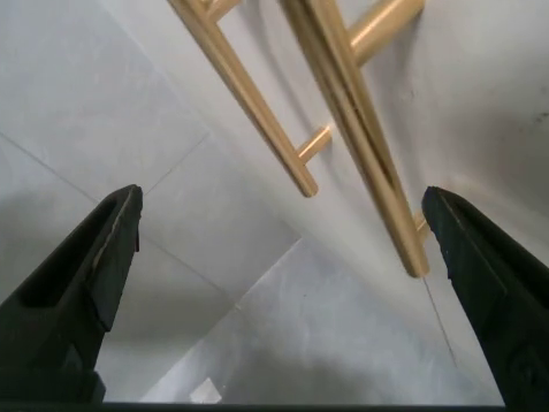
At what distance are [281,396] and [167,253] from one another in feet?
1.190

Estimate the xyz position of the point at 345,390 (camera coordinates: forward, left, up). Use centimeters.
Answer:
(70.2, -13.1, -34.1)

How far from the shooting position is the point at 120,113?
533mm

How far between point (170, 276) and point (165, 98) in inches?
14.33

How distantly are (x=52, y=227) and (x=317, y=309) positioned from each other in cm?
53.0

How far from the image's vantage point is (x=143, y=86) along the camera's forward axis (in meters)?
0.541

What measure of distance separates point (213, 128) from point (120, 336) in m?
0.474

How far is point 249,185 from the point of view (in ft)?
2.463

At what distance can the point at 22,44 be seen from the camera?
427 mm

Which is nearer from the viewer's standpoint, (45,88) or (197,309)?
(45,88)

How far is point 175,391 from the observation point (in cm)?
87.4

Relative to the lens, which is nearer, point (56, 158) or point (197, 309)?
point (56, 158)

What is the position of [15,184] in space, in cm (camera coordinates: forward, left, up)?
(50.2, 35.8, 3.0)

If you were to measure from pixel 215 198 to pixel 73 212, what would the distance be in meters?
0.253

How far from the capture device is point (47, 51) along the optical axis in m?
0.445

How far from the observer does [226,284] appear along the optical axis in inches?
33.82

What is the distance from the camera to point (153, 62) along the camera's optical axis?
0.531 metres

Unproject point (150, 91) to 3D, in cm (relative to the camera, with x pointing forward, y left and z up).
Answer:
(55.0, 18.5, 17.0)

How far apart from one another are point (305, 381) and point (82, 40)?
27.23 inches

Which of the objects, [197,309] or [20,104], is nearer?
[20,104]

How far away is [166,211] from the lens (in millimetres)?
672

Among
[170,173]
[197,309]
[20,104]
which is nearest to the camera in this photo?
[20,104]

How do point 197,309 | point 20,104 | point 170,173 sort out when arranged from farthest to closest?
1. point 197,309
2. point 170,173
3. point 20,104
